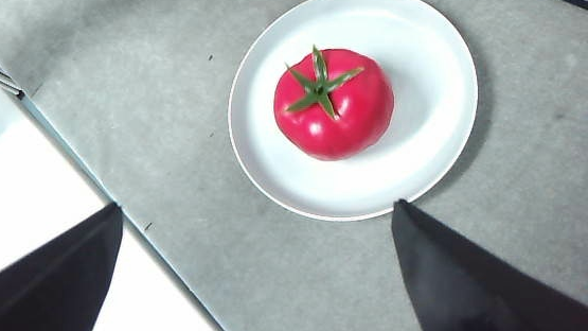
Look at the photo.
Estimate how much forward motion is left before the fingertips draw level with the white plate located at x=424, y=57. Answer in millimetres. roughly 239 mm
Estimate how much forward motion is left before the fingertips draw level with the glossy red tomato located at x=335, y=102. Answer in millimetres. roughly 181 mm
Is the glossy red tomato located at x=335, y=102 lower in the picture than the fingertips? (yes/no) no
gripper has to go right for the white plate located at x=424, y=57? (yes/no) yes
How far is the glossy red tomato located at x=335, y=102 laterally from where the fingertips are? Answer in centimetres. right 4.9 cm
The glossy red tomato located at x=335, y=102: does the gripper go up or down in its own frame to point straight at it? down
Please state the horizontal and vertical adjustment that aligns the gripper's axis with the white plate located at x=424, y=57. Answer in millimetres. right 124 mm / down 26 mm
